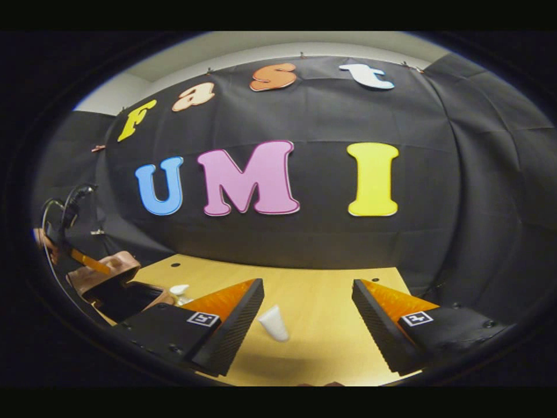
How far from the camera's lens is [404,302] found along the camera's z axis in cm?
7.5

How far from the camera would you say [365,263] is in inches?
23.21

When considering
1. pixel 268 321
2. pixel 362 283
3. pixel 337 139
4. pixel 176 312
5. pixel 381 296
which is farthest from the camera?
pixel 337 139

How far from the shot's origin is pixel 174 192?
692 mm

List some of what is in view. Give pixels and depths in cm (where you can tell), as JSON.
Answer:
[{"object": "white tube", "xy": [275, 324], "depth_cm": 26.8}, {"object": "worktop", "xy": [315, 278], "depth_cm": 59.3}, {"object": "pump bottle", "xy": [180, 288]}, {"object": "suitcase", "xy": [123, 265]}]

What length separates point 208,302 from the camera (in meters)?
0.10

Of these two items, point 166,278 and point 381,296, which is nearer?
point 381,296

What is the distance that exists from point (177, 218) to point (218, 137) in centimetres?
46.5

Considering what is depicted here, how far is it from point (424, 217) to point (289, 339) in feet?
2.10

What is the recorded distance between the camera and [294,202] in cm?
59.3

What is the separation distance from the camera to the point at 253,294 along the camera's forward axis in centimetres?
11.7

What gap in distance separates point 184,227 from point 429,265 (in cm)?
115.4

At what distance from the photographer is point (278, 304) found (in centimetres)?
45.8

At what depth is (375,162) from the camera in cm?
48.7

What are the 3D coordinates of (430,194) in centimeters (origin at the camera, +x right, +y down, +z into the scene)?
(54.1, -7.6, 45.0)

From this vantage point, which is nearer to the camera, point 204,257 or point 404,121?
point 404,121

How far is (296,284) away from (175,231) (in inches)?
25.88

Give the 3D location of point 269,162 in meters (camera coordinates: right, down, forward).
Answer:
(-0.034, -0.176, 0.575)
